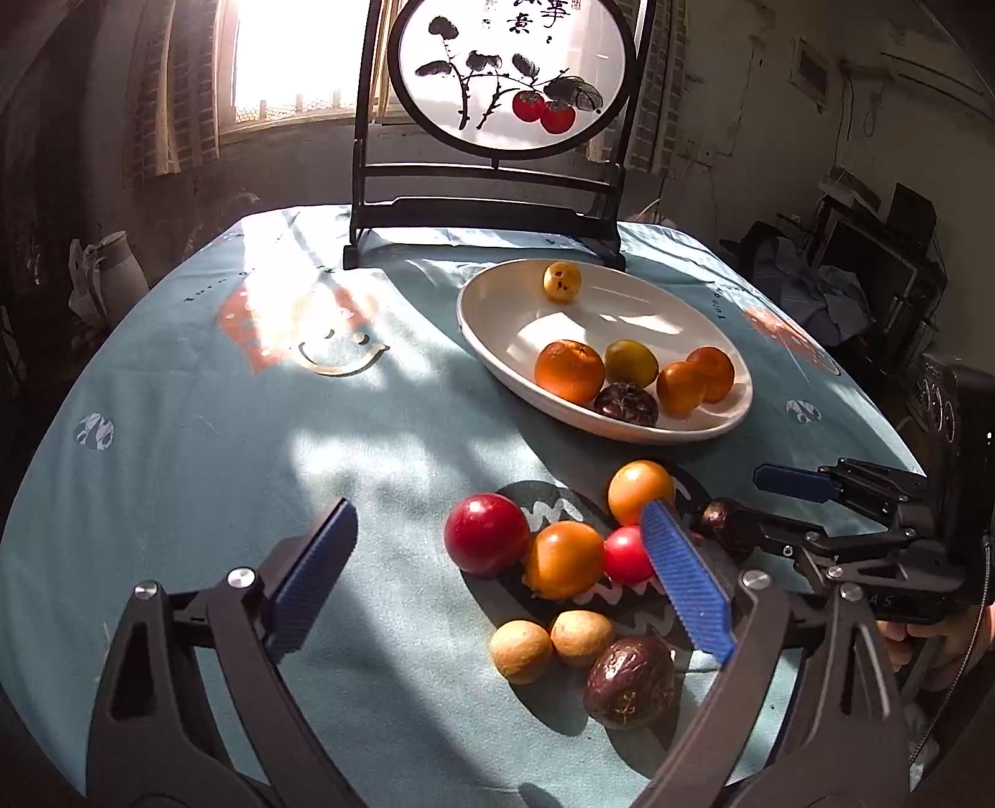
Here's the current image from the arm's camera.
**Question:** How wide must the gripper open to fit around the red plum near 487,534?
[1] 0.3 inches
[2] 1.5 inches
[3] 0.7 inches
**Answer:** 2

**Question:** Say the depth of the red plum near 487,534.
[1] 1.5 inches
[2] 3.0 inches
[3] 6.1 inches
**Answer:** 3

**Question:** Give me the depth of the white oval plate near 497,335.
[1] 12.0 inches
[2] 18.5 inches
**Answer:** 1

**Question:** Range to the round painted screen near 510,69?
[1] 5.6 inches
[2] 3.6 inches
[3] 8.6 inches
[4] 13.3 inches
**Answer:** 4

